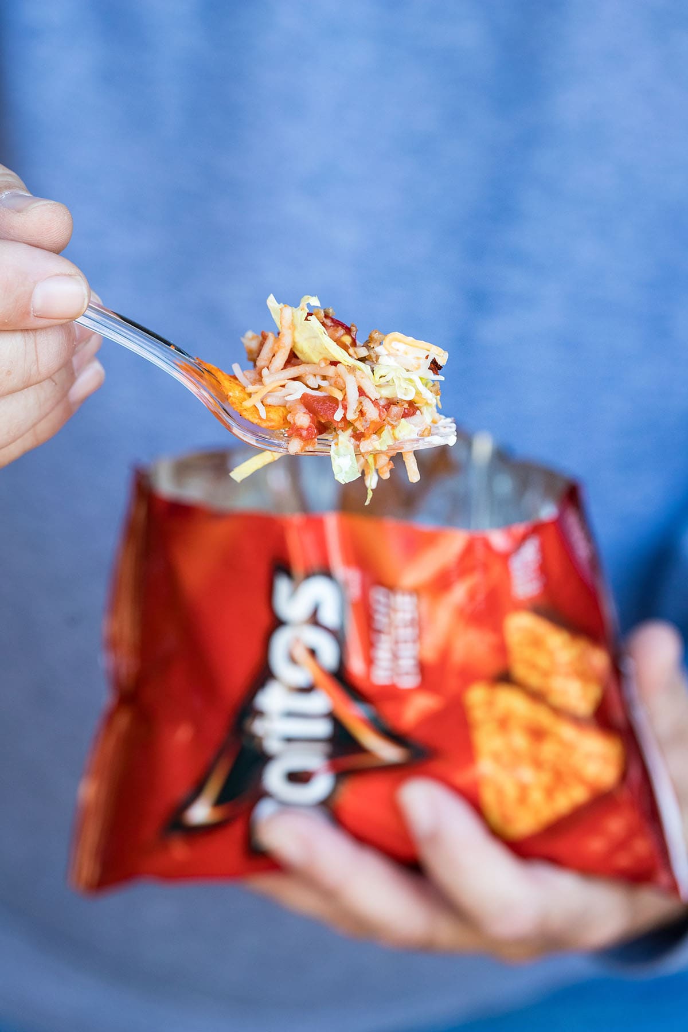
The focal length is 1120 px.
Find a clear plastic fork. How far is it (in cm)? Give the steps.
Position in the image: (212, 387)
Opposite edges: (79, 322), (451, 443)
Size in pixels = √((451 - 79)² + (443 - 322)²) = 391 px
Actual size ≈ 10.6 cm
Depth = focal length × actual size / size in pixels = 1120 × 10.6 / 391 = 30.4 cm
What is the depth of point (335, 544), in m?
0.377
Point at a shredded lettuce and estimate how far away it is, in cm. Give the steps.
Position in the image: (312, 335)
Opposite edges: (270, 294), (364, 368)
Size in pixels = √((364 - 270)² + (368 - 294)²) = 120 px
Actual size ≈ 3.2 cm
Depth = focal length × actual size / size in pixels = 1120 × 3.2 / 120 = 29.9 cm
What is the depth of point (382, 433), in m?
0.303
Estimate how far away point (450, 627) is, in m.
0.376
